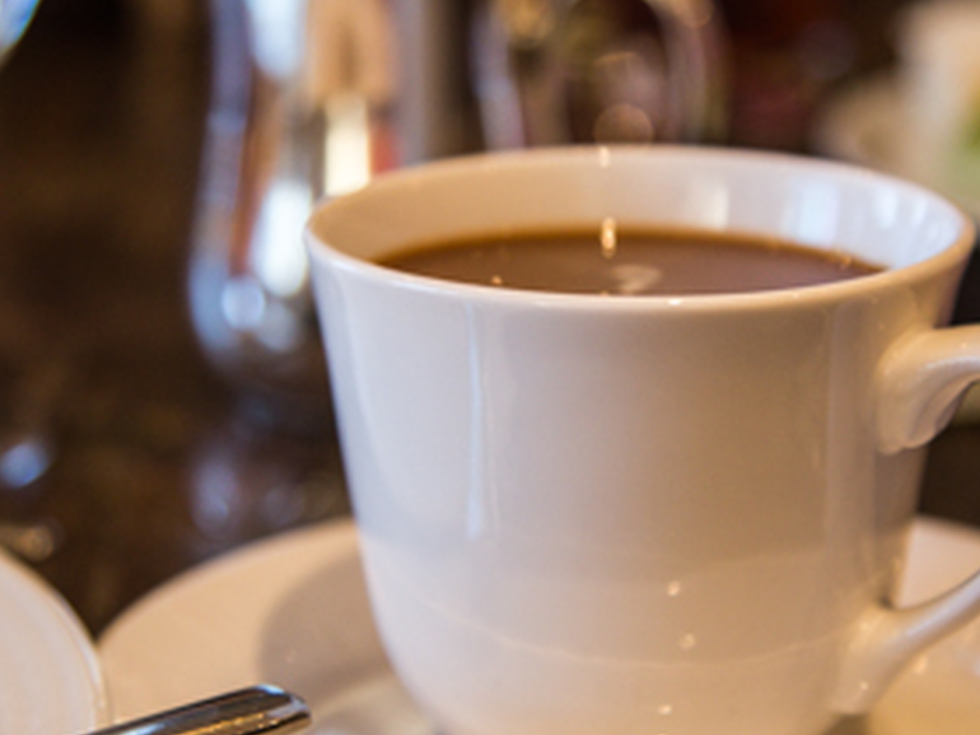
**Where along the depth axis is the dark coffee located at (631, 260), counting from the camera? (in m)**
0.402

